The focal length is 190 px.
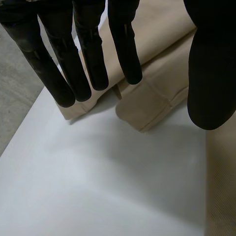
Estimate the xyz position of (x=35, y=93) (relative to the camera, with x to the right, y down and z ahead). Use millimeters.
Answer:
(-223, -67, 521)

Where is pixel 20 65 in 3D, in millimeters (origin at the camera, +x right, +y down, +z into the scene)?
(-251, -136, 497)

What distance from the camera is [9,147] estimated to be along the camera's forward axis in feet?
1.480

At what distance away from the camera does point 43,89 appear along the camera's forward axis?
1.696 ft

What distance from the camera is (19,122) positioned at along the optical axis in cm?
49.2

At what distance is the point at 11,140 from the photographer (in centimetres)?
46.7

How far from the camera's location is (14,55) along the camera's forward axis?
1.599ft

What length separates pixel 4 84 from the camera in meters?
0.472

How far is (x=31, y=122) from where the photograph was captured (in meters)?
0.440

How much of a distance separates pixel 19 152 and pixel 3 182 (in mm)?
63

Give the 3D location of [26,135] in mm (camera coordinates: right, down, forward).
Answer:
(-197, 37, 417)

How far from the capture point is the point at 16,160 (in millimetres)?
386

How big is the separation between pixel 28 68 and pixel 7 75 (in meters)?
0.056

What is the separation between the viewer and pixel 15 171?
1.179 ft
